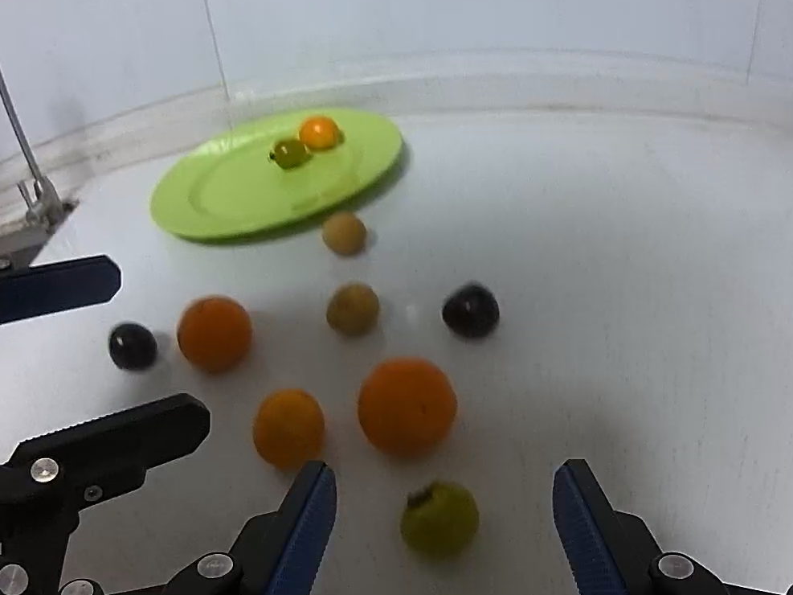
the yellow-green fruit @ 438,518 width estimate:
1.1 inches
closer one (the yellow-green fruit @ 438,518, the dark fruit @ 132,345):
the yellow-green fruit
